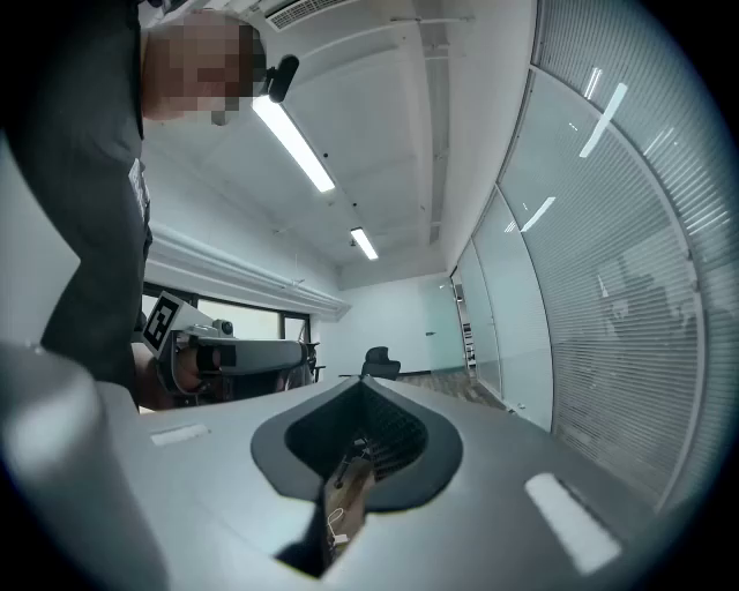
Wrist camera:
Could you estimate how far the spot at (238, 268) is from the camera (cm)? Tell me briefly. The spot at (238, 268) has a depth from the camera of 179.7 centimeters.
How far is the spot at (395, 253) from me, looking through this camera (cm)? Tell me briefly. Along the camera's viewing axis, the spot at (395, 253) is 496.7 centimeters out.
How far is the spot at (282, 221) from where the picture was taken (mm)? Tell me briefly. Along the camera's viewing axis, the spot at (282, 221) is 3009 millimeters out.
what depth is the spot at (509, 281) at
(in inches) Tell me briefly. In this image, the depth of the spot at (509, 281) is roughly 61.1 inches.
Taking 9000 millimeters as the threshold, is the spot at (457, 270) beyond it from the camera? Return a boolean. false
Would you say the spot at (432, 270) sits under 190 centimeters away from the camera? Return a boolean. false
